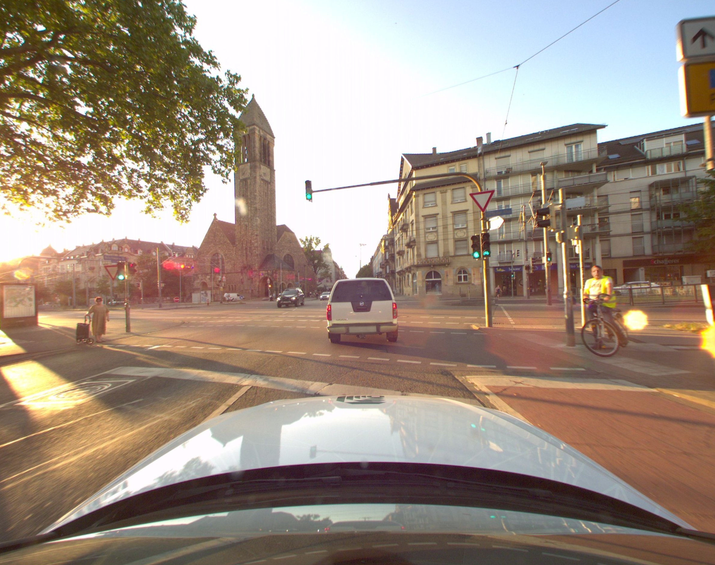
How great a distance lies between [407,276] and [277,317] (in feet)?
119

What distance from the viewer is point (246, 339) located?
9184 mm

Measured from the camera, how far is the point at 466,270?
39.3 metres

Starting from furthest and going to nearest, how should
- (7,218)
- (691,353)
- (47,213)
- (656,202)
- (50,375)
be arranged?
(656,202), (47,213), (7,218), (50,375), (691,353)

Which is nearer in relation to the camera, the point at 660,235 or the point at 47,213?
the point at 47,213

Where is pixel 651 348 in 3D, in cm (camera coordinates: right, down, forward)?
(566, 126, 564)

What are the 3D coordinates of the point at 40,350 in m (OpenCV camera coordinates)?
(-9.83, 2.08, 9.01)

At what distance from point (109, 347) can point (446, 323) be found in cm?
1154

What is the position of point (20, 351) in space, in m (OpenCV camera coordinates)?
(-10.31, 2.07, 8.87)

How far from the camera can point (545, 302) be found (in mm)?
19059

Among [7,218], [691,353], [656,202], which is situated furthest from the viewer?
[656,202]

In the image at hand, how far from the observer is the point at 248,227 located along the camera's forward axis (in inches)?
2724

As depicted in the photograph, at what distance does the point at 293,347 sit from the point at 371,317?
220 centimetres

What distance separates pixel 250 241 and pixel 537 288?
193 feet

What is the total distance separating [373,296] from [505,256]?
35690 millimetres

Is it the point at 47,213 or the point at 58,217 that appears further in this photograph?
the point at 47,213

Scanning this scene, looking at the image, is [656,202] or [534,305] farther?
[656,202]

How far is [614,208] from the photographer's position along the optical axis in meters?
36.1

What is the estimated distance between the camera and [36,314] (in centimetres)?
1660

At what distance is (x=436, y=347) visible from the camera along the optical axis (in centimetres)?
690

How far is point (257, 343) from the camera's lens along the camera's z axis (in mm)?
8264

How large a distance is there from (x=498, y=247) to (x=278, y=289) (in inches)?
1818

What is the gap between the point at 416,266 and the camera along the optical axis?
4171 cm
